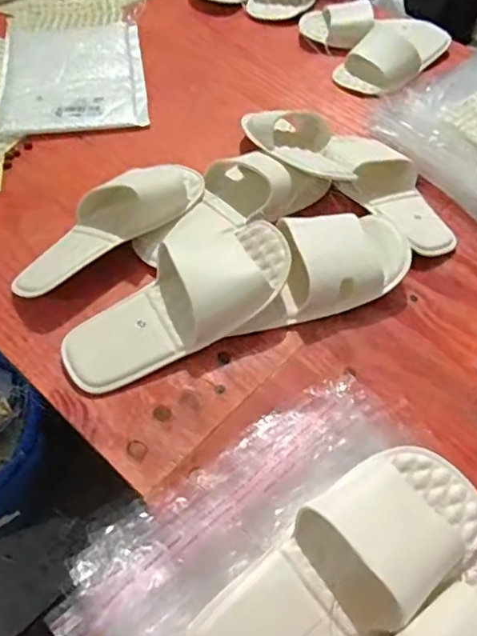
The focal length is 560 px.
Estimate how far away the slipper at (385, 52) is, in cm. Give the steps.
Opposite edges: (347, 91), (431, 23)
True size across the view ≈ 17.8 cm
Size in the image = √((431 − 347)² + (91 − 23)²) = 108 px
Depth = focal length × true size ÷ size in the image = 560 × 17.8 ÷ 108 = 92.3 cm
